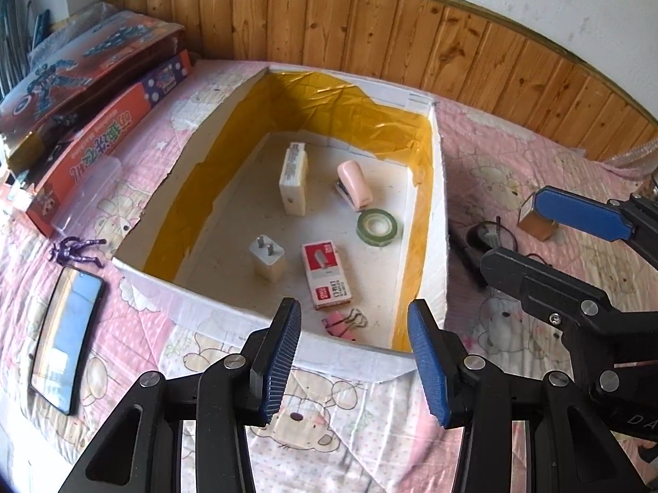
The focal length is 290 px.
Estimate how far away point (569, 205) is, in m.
0.125
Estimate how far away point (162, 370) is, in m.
0.217
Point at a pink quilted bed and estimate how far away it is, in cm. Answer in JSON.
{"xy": [337, 453], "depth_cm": 20.3}
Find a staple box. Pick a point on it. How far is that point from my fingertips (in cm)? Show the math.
Where the fingertips would meet: at (350, 306), depth ≈ 13.1 cm
Staple box: at (326, 269), depth ≈ 29.3 cm
Forward = object depth - fingertip depth = 29.3 - 13.1 = 16.2 cm
Right of the fingertips ≈ -2.5 cm
Down from the fingertips ≈ 0.5 cm
Distance = √(forward² + right² + down²) = √(16.2² + (-2.5)² + 0.5²) = 16.4 cm
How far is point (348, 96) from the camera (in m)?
0.352
